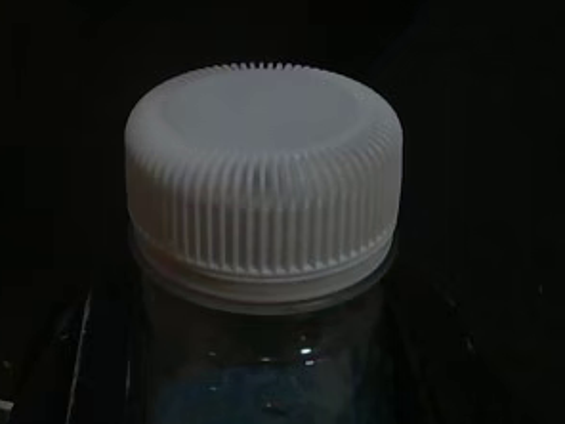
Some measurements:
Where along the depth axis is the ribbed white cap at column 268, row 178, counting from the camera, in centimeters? Depth: 6.9 cm.
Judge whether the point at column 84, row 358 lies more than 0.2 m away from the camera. No
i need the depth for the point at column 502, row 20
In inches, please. Estimated at 24.2 in.
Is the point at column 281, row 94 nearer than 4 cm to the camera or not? No
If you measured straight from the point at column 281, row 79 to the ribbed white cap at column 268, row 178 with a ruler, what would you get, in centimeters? 1.8 cm or so.
